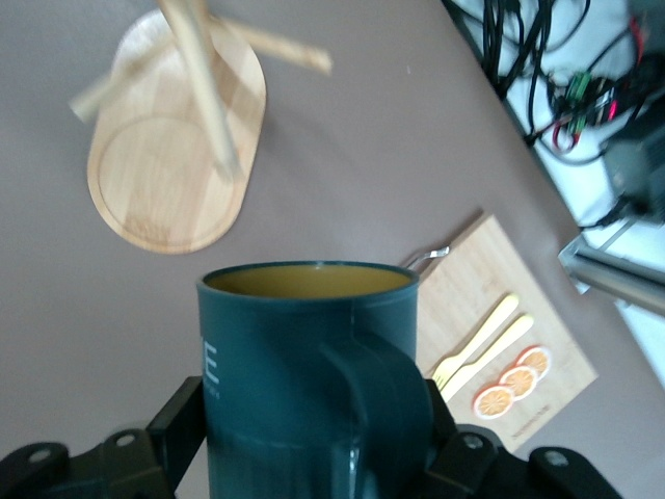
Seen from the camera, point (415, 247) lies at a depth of 46.9 centimeters.
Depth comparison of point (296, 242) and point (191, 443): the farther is point (296, 242).
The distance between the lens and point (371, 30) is 39.1 centimeters.
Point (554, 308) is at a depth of 54.3 centimeters.
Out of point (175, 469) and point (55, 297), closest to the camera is point (175, 469).
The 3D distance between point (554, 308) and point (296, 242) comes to 36.7 centimeters.
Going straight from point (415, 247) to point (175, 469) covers 38.2 centimeters.
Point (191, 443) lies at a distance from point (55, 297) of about 33.5 centimeters.
